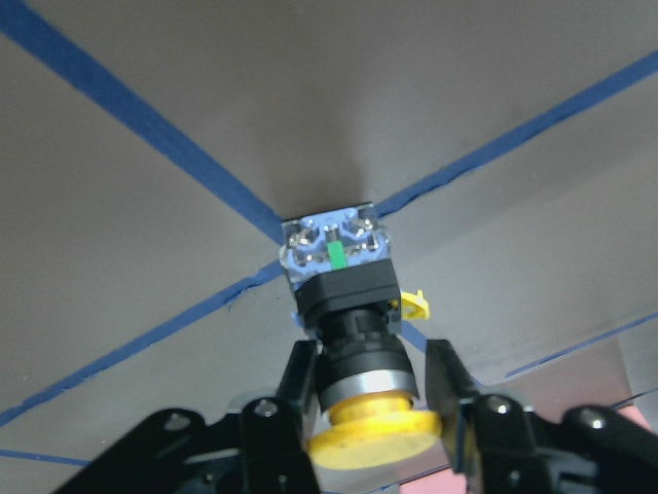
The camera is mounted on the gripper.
Pixel (560, 403) appears at a camera distance of 46.3 cm.
The depth of pixel (44, 39) is 11.9 cm.
Of the two, pixel (517, 106) and pixel (342, 398), the one nearest the camera is pixel (342, 398).
In the real scene, pixel (217, 15) and pixel (342, 398) are separated by 10.5 cm, point to point.
